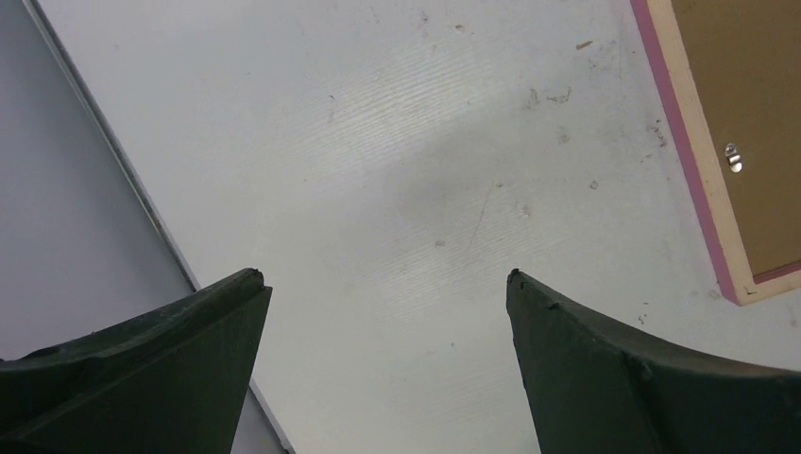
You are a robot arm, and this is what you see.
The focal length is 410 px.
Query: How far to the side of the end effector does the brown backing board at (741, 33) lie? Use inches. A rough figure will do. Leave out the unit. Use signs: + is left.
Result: -10
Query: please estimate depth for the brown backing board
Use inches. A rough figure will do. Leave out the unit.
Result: 12
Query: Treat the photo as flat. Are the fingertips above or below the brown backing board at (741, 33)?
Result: below
